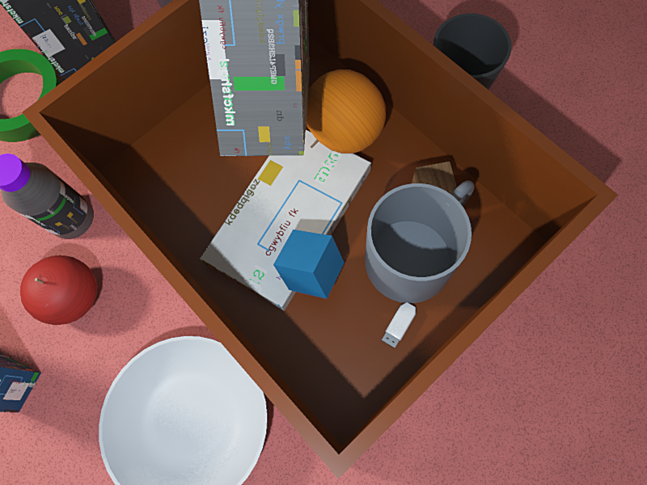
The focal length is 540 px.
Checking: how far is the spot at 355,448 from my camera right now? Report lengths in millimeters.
374 mm.

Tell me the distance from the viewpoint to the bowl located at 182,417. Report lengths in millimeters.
498 mm.

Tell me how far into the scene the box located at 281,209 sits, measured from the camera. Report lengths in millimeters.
536 mm.

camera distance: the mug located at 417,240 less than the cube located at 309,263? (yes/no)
No.

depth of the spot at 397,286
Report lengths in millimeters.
470 mm.

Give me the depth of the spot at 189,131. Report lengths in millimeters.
591 mm.

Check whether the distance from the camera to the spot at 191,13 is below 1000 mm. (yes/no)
Yes.

